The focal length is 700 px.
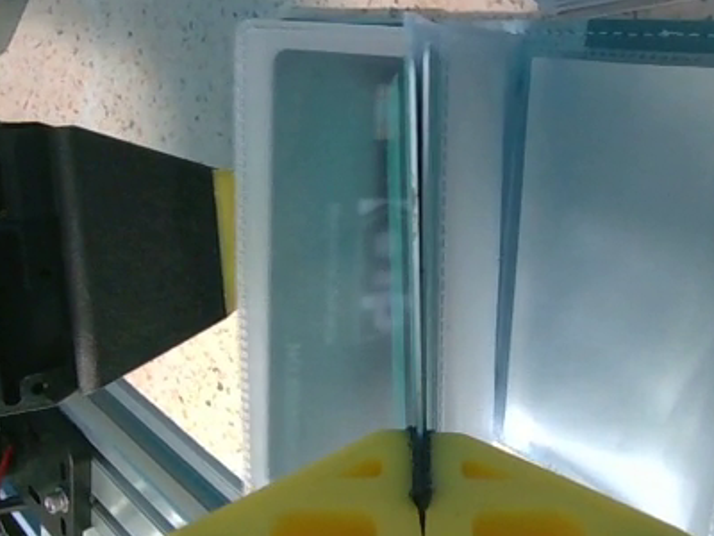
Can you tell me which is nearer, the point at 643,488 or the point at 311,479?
the point at 311,479

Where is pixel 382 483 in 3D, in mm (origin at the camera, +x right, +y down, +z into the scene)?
(3, 23, 77)

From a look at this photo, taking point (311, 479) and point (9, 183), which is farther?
point (9, 183)

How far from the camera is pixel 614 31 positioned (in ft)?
0.452

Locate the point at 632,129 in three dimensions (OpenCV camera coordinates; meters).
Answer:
(0.054, -0.027, 0.131)

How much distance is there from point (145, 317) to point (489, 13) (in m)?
0.107

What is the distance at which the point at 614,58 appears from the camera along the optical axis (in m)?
0.134

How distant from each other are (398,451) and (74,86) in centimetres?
28.0

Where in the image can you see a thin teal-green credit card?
(416, 276)

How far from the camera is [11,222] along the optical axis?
155 mm

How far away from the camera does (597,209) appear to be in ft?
0.460

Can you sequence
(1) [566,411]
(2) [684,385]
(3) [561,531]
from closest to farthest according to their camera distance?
(3) [561,531] < (2) [684,385] < (1) [566,411]

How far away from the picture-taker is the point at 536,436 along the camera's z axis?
0.530 feet

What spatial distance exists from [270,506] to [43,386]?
4.29 inches

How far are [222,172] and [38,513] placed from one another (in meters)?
0.322

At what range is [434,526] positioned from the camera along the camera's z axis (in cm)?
6.7

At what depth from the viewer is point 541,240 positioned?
150 millimetres

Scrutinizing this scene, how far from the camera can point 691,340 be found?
0.132 m
